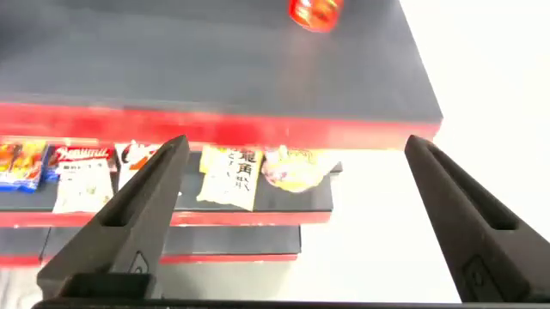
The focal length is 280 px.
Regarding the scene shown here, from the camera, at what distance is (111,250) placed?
70 millimetres

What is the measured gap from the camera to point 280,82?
1.092ft

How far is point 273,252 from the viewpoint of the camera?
1041mm

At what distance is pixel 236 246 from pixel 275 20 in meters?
0.84

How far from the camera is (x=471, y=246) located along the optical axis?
83 mm

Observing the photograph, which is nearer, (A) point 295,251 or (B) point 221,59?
(B) point 221,59

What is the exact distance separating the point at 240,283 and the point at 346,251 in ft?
1.48

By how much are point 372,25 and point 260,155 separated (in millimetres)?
409

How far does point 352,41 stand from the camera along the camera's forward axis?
387 millimetres

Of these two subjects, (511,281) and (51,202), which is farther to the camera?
(51,202)

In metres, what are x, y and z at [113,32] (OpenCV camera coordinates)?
(-0.191, -0.147, 0.332)

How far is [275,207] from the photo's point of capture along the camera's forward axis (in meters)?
0.70

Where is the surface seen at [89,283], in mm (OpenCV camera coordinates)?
(-41, 28, 62)

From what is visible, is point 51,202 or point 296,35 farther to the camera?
point 51,202

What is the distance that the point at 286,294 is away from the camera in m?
1.09

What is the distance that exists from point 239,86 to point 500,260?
0.946 ft

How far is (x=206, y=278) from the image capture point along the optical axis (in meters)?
1.07

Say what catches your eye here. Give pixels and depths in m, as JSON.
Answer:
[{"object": "red can", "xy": [315, 13], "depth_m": 0.358}]
